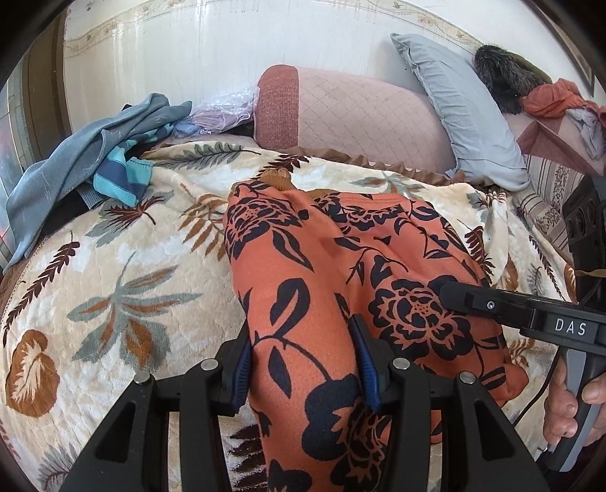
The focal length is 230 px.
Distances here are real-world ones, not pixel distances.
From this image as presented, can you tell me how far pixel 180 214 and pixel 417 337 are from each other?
31.2 centimetres

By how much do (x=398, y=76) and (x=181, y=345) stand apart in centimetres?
100.0

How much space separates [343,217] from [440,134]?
1.828ft

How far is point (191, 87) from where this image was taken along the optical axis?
590mm

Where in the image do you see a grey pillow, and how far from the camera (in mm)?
[462,114], 413 mm

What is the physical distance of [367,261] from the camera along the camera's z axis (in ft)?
0.541

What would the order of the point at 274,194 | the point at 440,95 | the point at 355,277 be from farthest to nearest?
1. the point at 440,95
2. the point at 274,194
3. the point at 355,277

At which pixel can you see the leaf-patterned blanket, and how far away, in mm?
[125,273], 217 mm

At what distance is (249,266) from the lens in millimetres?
116

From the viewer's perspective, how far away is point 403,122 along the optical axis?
1.627ft

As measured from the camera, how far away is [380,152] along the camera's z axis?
1.780 feet

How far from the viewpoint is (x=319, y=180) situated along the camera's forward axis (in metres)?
0.397

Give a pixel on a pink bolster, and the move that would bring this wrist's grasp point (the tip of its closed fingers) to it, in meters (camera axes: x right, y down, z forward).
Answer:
(349, 110), offset (0.114, -0.400, 0.343)

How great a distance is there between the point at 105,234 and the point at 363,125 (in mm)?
588

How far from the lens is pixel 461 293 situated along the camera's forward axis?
4.81 inches

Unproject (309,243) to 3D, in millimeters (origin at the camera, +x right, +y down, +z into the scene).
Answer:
(4, -9, 134)

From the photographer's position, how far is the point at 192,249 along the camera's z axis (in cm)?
25.7

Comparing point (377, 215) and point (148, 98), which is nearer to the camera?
point (377, 215)

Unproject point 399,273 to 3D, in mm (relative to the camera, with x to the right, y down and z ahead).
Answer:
(70, 9, 156)

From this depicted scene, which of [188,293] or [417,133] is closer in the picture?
[188,293]
